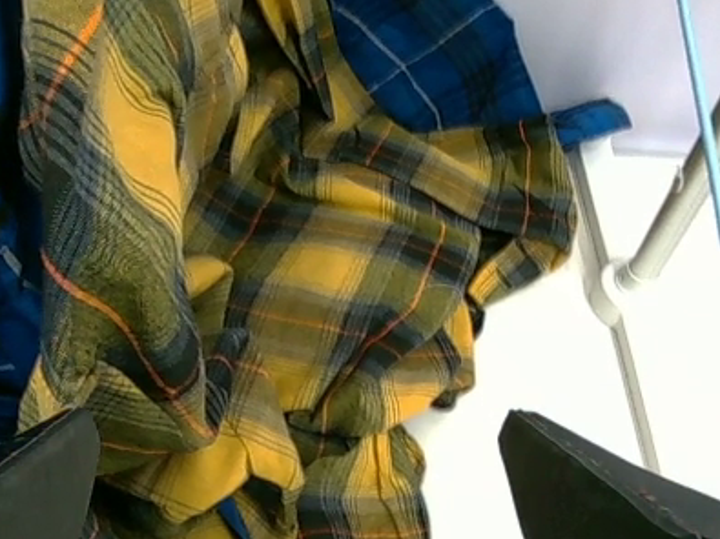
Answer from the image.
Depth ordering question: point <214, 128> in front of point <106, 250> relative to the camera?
nope
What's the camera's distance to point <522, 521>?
Estimated at 14.0 cm.
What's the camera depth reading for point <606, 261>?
60.4 cm from the camera.
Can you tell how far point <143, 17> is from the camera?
22.5 cm from the camera.
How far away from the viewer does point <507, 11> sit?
Point <507, 11> sits about 62.1 cm away.
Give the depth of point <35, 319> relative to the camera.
Maybe 25.4 cm.
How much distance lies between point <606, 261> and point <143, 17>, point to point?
About 47.1 cm.
